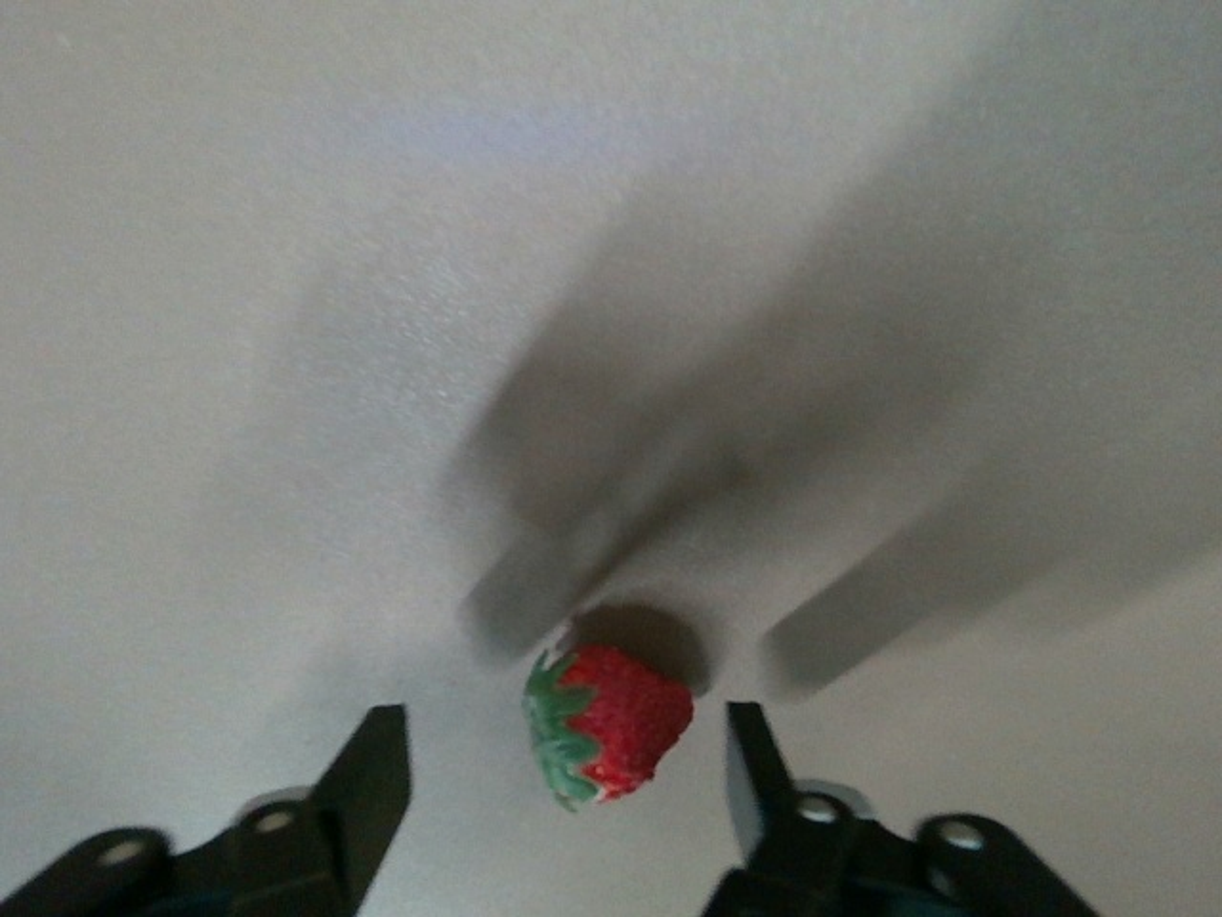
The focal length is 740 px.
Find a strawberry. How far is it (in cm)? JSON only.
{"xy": [604, 715], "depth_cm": 15.4}
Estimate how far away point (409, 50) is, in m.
0.119
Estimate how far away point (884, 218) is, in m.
0.120
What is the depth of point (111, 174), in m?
0.137
